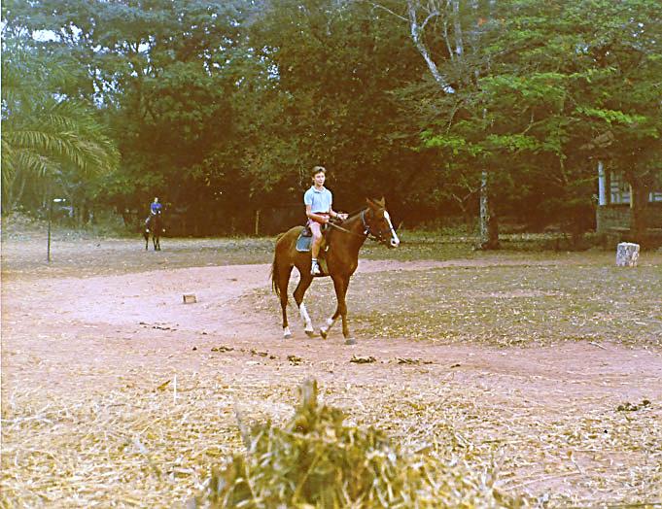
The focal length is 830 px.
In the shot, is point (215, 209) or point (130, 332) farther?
point (215, 209)

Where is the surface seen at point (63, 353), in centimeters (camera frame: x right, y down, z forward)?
(-168, 62, 526)

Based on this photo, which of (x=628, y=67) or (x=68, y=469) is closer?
(x=68, y=469)

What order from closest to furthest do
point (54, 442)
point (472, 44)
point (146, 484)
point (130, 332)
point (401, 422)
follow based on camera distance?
1. point (146, 484)
2. point (54, 442)
3. point (401, 422)
4. point (130, 332)
5. point (472, 44)

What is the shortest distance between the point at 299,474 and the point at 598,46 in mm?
17427

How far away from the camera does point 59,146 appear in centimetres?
1273

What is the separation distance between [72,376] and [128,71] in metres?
9.20

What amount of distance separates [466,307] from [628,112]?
29.3ft

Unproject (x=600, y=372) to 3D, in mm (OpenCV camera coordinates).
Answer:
(2240, 983, 6945)

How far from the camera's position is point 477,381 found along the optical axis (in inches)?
223

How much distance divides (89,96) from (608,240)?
15.7m

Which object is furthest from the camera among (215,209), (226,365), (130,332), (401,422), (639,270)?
(639,270)

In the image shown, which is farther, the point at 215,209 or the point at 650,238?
the point at 650,238

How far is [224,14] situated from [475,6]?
38.1 ft

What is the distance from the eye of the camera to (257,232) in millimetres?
9828

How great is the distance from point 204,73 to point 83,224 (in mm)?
16308

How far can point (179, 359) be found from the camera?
18.2 ft

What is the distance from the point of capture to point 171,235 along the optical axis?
1906 cm

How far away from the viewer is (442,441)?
3.35 meters

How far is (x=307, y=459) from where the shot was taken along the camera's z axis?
1.42 meters

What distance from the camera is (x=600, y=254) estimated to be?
71.5 ft

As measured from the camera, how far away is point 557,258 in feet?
64.3

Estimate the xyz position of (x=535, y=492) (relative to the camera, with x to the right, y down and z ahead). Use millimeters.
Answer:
(648, 758, 2650)
